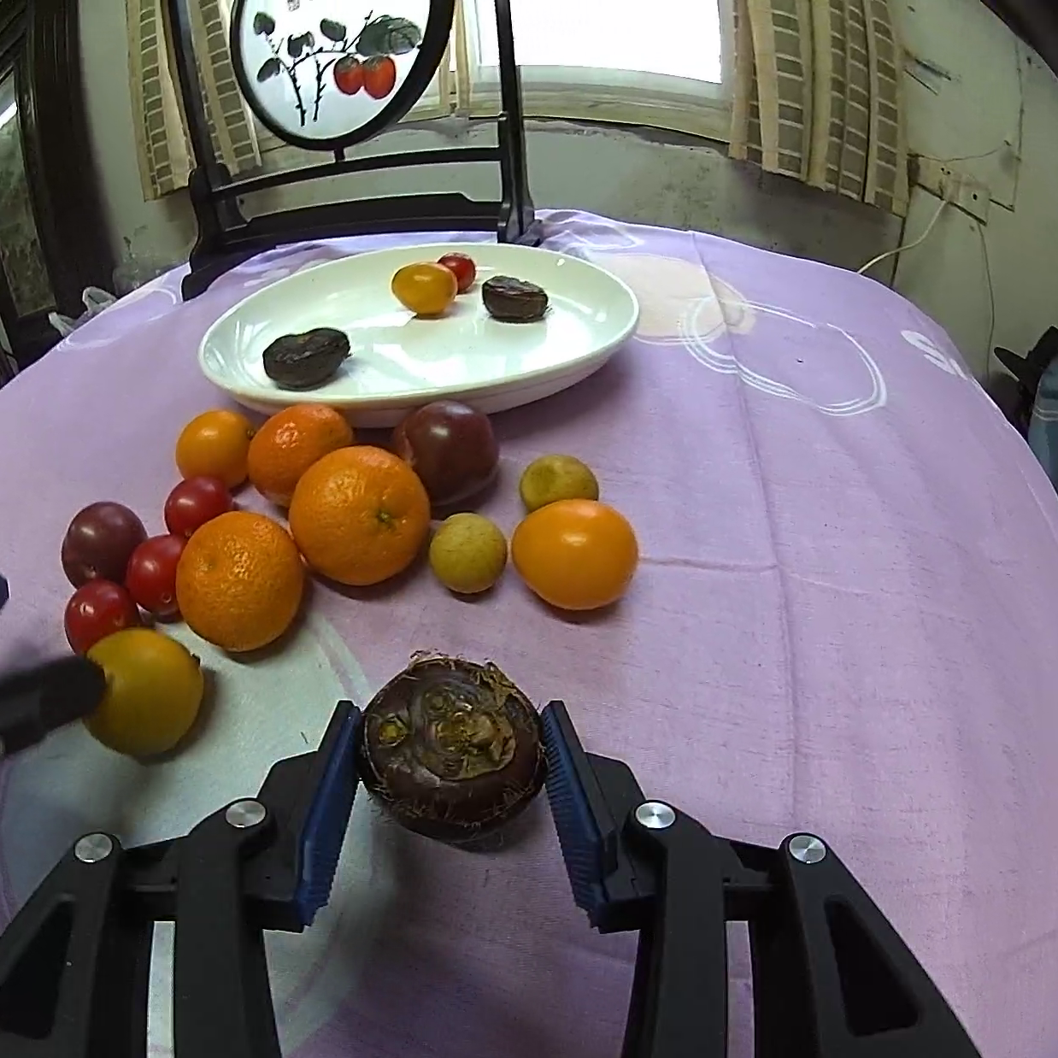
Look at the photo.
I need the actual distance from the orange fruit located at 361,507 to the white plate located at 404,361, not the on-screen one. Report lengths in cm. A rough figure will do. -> Around 16 cm
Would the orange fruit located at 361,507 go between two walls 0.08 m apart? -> Yes
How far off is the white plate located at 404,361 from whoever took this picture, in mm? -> Around 275 mm
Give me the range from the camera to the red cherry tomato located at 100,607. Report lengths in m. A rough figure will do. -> Around 0.15 m
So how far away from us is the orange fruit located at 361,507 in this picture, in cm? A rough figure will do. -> Around 16 cm
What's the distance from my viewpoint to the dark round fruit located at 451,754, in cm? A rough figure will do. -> Around 10 cm
